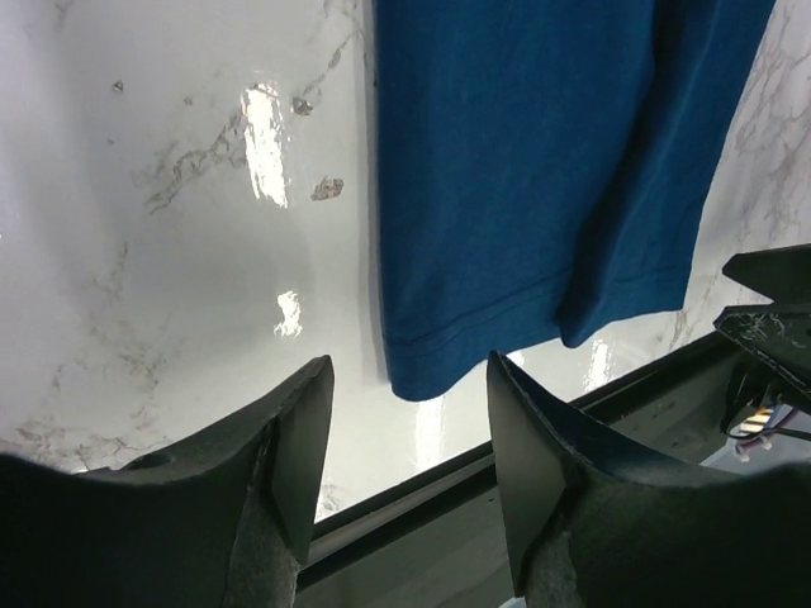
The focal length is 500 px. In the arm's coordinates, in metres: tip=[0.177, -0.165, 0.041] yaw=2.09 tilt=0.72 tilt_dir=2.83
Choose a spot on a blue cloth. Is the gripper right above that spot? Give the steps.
Blue cloth: pixel (553, 129)
Spot straight below the gripper: (352, 323)
Error right in the image ≈ 0.082 m
Error up in the image ≈ 0.063 m
Image right, in the arm's axes = (cos(yaw), sin(yaw)) = (cos(2.09), sin(2.09)) = (-0.496, 0.868)
Image up, in the arm's axes = (-sin(yaw), cos(yaw)) = (-0.868, -0.496)
Move = error right × image right + error up × image up = 0.082 × (-0.496, 0.868) + 0.063 × (-0.868, -0.496) = (-0.095, 0.040) m
New position = tip + move = (0.177, -0.165) + (-0.095, 0.040) = (0.082, -0.125) m
Length of the move = √((-0.095)² + 0.040²) = 0.103 m
Lined up (within 0.02 m)? 0.103 ≥ 0.02, so no
